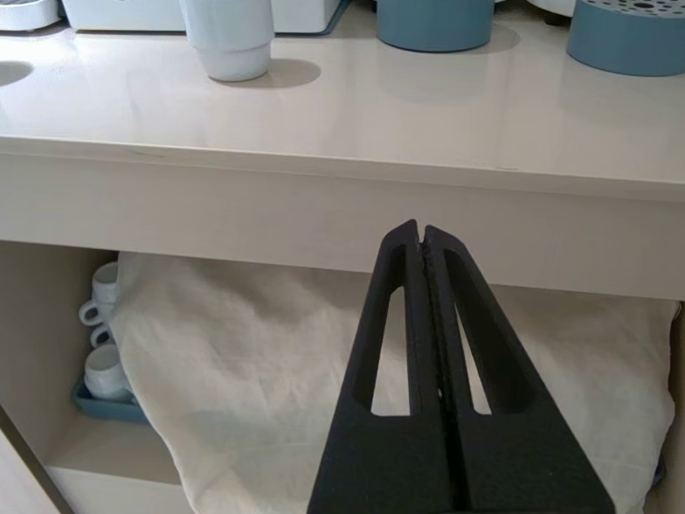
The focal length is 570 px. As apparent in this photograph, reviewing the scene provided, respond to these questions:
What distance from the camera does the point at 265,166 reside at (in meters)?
0.417

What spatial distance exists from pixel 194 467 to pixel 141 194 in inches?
17.09

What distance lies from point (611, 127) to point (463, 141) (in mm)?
120

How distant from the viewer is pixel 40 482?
0.813 metres

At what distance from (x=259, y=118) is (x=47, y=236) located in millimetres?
220

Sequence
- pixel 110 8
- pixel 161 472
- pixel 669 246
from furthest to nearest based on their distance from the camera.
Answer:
pixel 161 472 > pixel 110 8 > pixel 669 246

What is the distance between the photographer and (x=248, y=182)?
1.406 ft

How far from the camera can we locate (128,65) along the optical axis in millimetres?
563

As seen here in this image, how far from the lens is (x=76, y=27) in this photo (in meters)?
0.644

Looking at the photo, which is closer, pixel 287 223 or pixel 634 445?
pixel 287 223

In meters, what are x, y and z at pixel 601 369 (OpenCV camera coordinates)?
(0.305, 0.132, 0.653)

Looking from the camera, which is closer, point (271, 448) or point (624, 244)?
point (624, 244)

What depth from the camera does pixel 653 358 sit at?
26.03 inches

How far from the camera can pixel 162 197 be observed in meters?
0.456

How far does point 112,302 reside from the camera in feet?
2.695

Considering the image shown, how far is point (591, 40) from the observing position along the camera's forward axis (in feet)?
1.707

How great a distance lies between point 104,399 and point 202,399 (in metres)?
0.180

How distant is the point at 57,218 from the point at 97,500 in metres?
0.532

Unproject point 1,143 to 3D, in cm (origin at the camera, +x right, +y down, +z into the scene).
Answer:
(-26.4, -8.8, 45.5)

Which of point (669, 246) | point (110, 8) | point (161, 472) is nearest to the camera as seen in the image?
point (669, 246)

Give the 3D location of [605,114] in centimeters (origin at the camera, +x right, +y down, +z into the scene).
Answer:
(21.0, -11.5, 44.7)

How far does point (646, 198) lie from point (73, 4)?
0.601 metres

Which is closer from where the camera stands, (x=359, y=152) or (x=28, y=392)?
(x=359, y=152)
